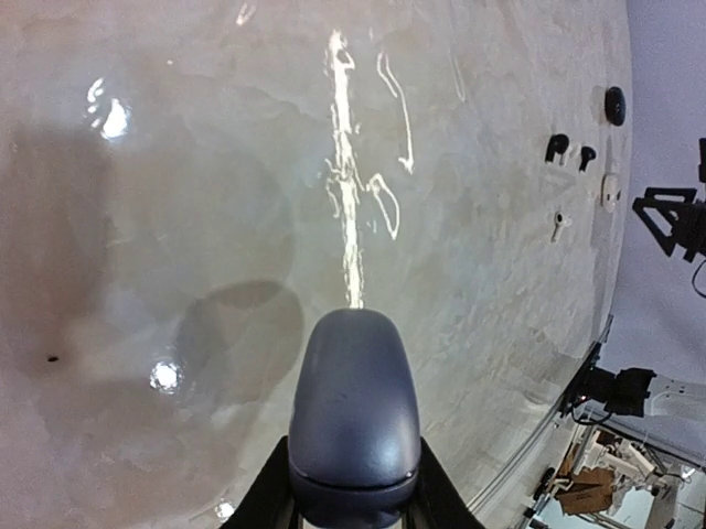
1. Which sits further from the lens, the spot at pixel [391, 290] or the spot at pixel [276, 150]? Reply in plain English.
Comparing the spot at pixel [391, 290] and the spot at pixel [276, 150], the more distant object is the spot at pixel [391, 290].
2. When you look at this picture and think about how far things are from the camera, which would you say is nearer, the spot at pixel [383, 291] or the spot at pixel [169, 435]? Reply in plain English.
In the comparison between the spot at pixel [383, 291] and the spot at pixel [169, 435], the closer to the camera is the spot at pixel [169, 435].
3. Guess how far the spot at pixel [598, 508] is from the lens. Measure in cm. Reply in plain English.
The spot at pixel [598, 508] appears at a camera distance of 309.5 centimetres.
